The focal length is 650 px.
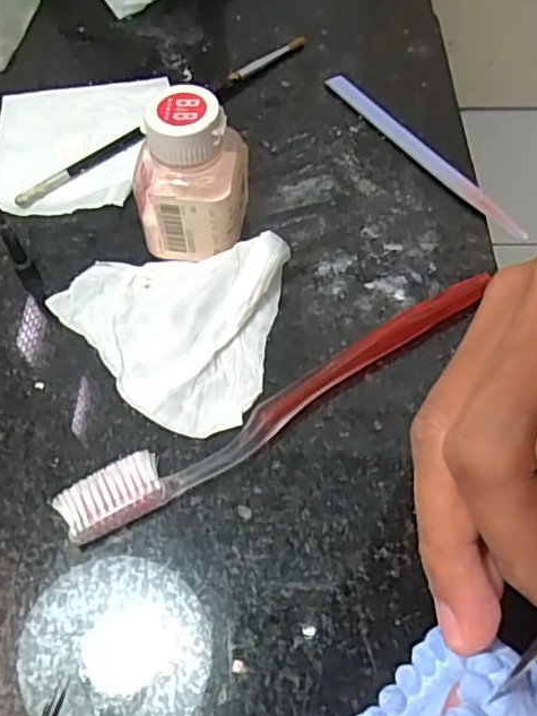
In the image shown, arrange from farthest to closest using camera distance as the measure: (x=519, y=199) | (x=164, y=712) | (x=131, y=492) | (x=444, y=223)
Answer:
(x=519, y=199) → (x=444, y=223) → (x=131, y=492) → (x=164, y=712)

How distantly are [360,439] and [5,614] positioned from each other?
0.136m

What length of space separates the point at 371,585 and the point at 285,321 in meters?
0.106

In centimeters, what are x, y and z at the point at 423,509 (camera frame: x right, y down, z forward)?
(3.7, 3.6, 16.6)

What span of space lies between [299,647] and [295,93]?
0.268 metres

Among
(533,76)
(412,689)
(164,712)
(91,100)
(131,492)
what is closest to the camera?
(412,689)

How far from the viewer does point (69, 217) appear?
29.9 centimetres

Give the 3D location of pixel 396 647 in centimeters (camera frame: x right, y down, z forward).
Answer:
(3.9, 8.9, 21.4)

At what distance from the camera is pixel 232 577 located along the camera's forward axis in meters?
0.224

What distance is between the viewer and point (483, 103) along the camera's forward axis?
1.428 metres

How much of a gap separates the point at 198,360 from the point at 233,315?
2.4 cm

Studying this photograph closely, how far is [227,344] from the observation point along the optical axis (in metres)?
0.264

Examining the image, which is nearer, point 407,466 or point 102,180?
point 407,466

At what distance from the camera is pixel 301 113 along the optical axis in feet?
1.106

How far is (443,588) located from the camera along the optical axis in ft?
0.529

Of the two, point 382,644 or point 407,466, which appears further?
point 407,466

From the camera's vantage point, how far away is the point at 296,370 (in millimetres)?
264

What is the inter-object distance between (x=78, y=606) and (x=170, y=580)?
1.22 inches

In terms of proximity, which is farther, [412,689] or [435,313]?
[435,313]

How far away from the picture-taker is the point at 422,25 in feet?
1.221

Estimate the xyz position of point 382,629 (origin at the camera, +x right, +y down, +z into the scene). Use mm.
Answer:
(35, 84, 217)

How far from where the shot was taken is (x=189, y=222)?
0.261 metres

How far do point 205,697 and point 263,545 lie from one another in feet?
0.158
